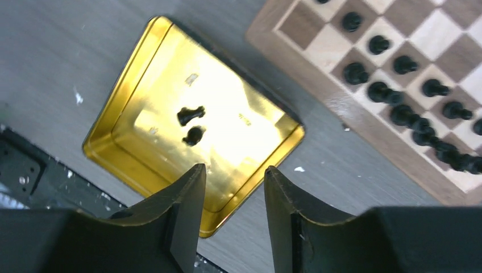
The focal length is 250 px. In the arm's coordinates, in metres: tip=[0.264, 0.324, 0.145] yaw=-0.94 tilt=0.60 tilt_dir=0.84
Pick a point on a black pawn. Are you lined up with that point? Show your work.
Black pawn: pixel (382, 94)
Where the gripper would land, going straight down: (251, 122)
Error right in the image ≈ 0.114 m
Error up in the image ≈ 0.038 m
Image right, in the arm's axes = (cos(yaw), sin(yaw)) = (cos(-0.94), sin(-0.94)) = (0.590, -0.808)
Image up, in the arm's axes = (-sin(yaw), cos(yaw)) = (0.808, 0.590)
Move = error right × image right + error up × image up = 0.114 × (0.590, -0.808) + 0.038 × (0.808, 0.590) = (0.098, -0.070) m
New position = tip + move = (0.264, 0.324) + (0.098, -0.070) = (0.362, 0.254) m
Distance to move = √(0.098² + (-0.070)²) = 0.120 m
Lined up (within 0.02 m)? 0.120 ≥ 0.02, so no
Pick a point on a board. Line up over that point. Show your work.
Board: pixel (431, 28)
Where the gripper would land, going straight down: (251, 122)
Error right in the image ≈ 0.150 m
Error up in the image ≈ 0.091 m
Image right, in the arm's axes = (cos(yaw), sin(yaw)) = (cos(-0.94), sin(-0.94)) = (0.590, -0.808)
Image up, in the arm's axes = (-sin(yaw), cos(yaw)) = (0.808, 0.590)
Move = error right × image right + error up × image up = 0.150 × (0.590, -0.808) + 0.091 × (0.808, 0.590) = (0.162, -0.068) m
New position = tip + move = (0.264, 0.324) + (0.162, -0.068) = (0.426, 0.256) m
Distance to move = √(0.162² + (-0.068)²) = 0.176 m
Lined up already (within 0.02 m)? 0.176 ≥ 0.02, so no
